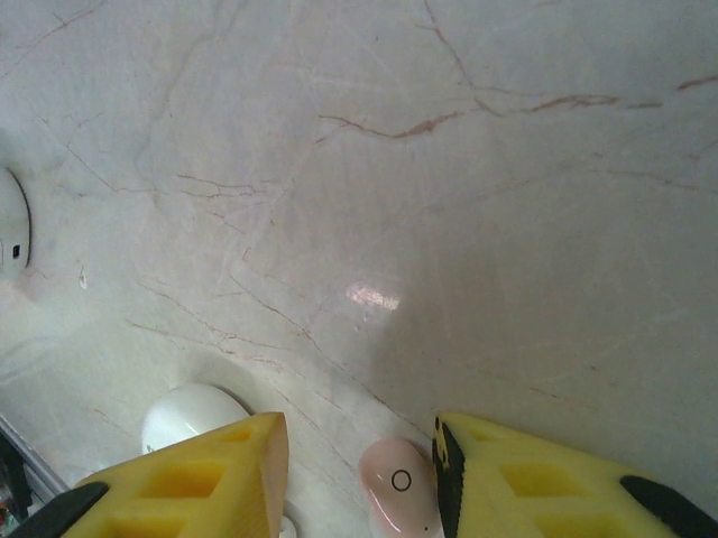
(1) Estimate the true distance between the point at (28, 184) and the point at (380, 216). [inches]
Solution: 6.8
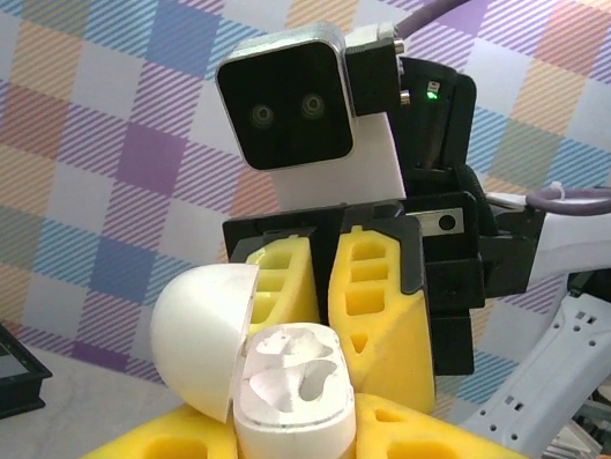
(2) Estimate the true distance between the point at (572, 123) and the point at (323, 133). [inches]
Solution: 26.6
